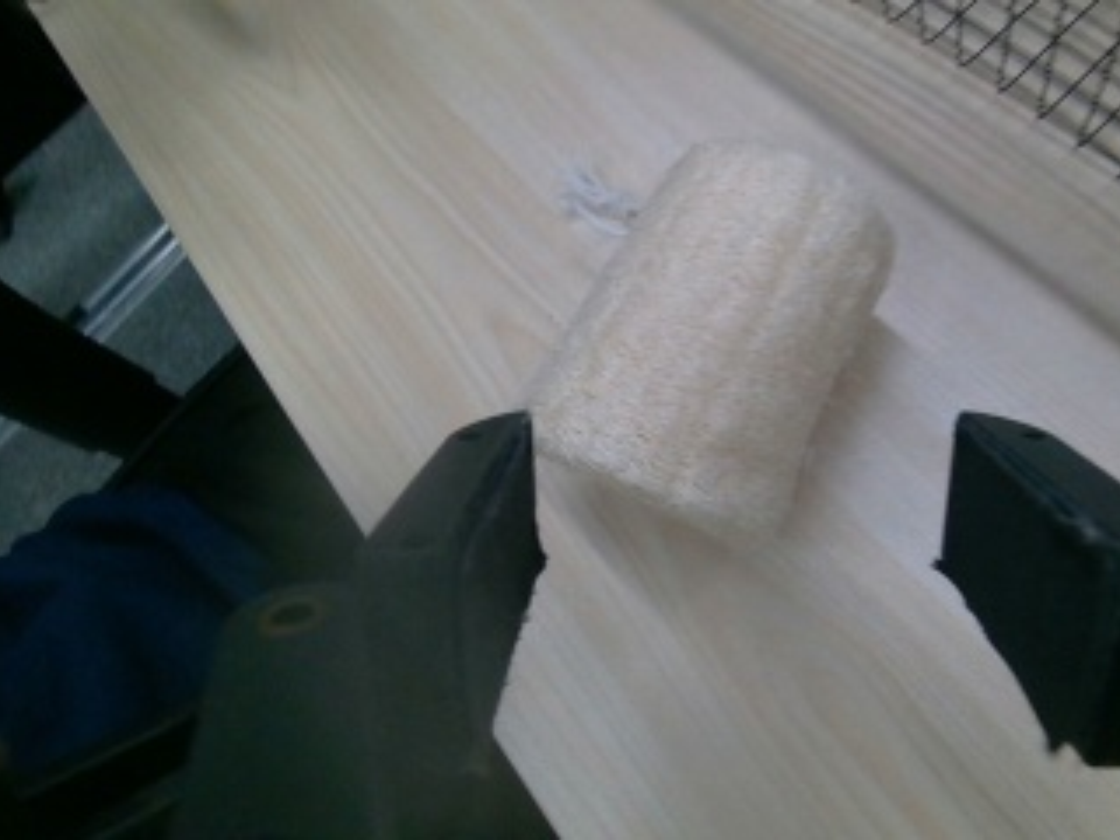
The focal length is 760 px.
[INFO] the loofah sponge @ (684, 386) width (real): 2.1 inches
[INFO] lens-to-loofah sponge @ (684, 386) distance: 5.7 inches
